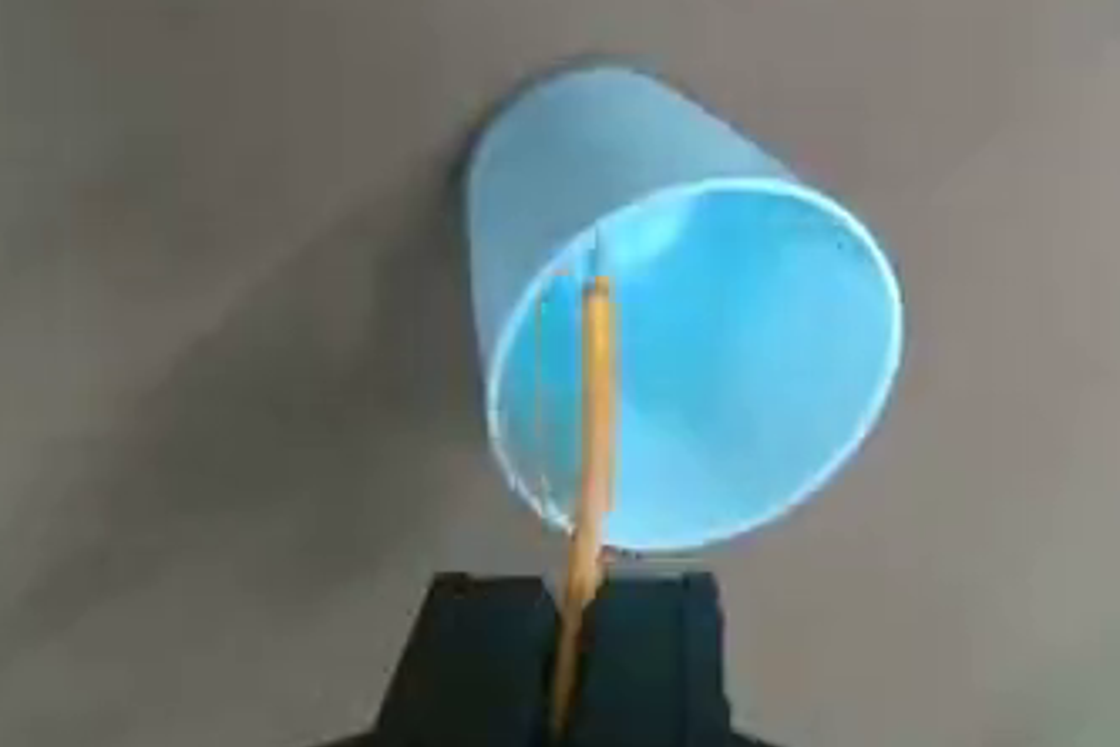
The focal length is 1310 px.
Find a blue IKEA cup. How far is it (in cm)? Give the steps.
Location: (684, 304)
Opposite edges: (653, 78), (720, 541)
Span in the image = √((720 - 653)² + (541 - 78)²) = 468 px
Actual span ≈ 9.6 cm
Depth = focal length · actual span / span in the image = 1310 · 9.6 / 468 = 26.9 cm
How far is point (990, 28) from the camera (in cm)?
32.3
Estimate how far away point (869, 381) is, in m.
0.247
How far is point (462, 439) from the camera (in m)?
0.312
